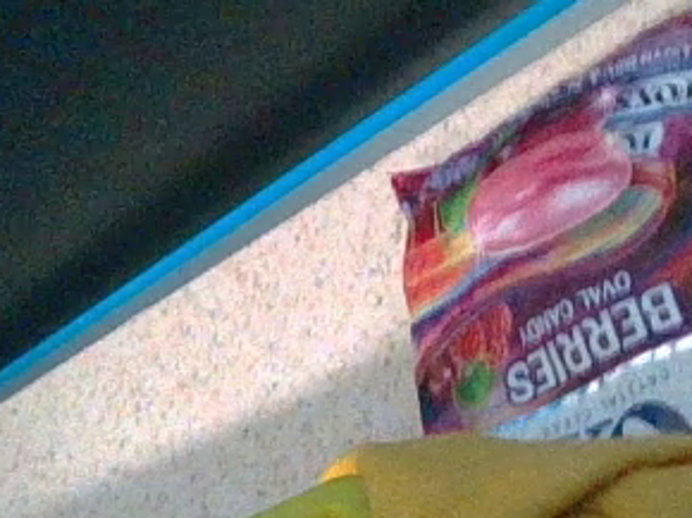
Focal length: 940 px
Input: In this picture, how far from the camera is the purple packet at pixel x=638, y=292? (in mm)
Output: 224 millimeters
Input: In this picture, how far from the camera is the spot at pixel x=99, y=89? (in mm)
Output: 384 millimeters
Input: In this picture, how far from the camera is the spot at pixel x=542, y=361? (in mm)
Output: 242 millimeters
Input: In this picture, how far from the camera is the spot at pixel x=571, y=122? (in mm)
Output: 258 millimeters
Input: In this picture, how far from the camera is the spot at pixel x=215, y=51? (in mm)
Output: 371 millimeters
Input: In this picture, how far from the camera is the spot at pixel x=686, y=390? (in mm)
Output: 211 millimeters
